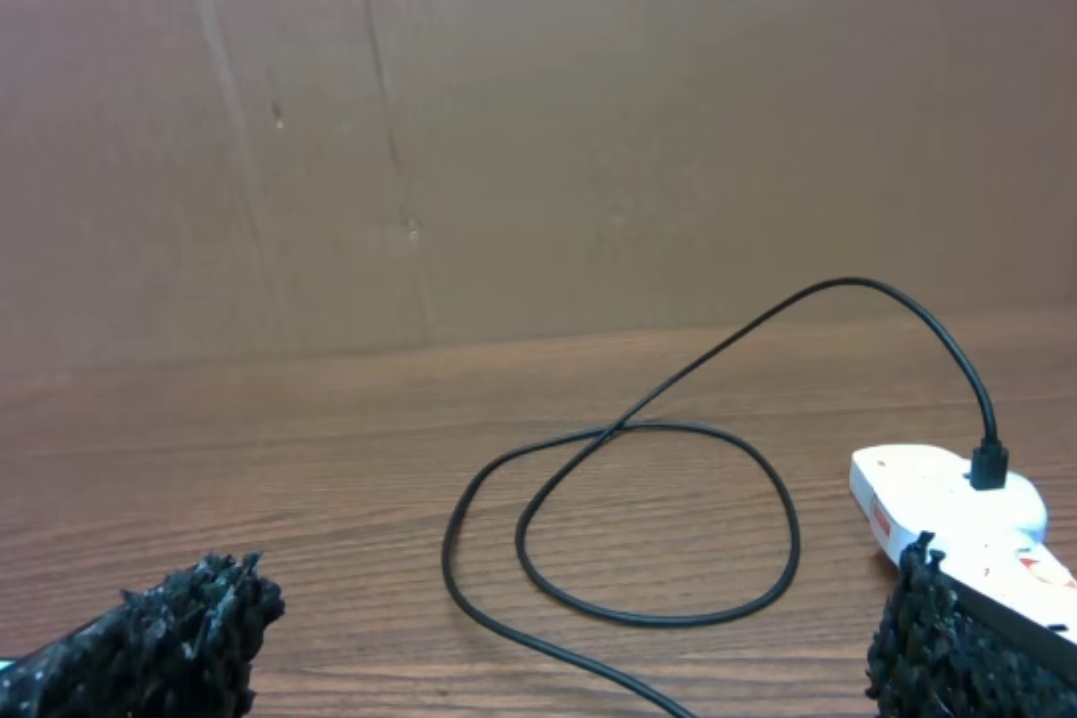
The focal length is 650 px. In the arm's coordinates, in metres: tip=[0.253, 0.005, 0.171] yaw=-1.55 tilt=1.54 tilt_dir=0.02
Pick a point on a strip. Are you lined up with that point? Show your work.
Strip: at (962, 507)
Spot straight below the gripper: below the picture
Offset right in the picture: about 0.161 m
Offset up in the picture: about 0.160 m
Picture right, in the arm's axes = (cos(yaw), sin(yaw)) = (cos(-1.55), sin(-1.55)) = (0.021, -1.000)
Picture up, in the arm's axes = (-sin(yaw), cos(yaw)) = (1.000, 0.021)
Move = offset right * picture right + offset up * picture up = 0.161 * (0.021, -1.000) + 0.160 * (1.000, 0.021) = (0.163, -0.158) m
Goal = tip + move = (0.253, 0.005) + (0.163, -0.158) = (0.416, -0.153) m
Distance to move = sqrt(0.163^2 + (-0.158)^2) = 0.227 m
Lined up (within 0.02 m)? 0.227 >= 0.02, so no
